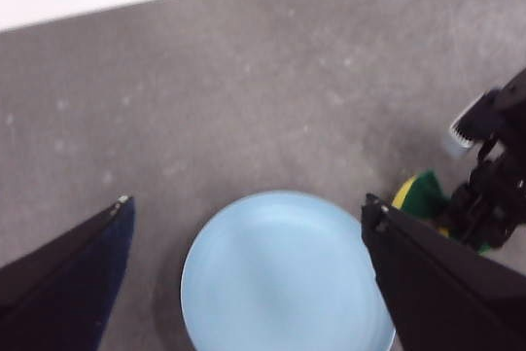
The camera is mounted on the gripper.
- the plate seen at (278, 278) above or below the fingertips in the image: below
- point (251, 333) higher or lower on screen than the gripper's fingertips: lower
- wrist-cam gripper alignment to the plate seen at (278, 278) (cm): right: 3.0; down: 23.4
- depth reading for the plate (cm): 44.7
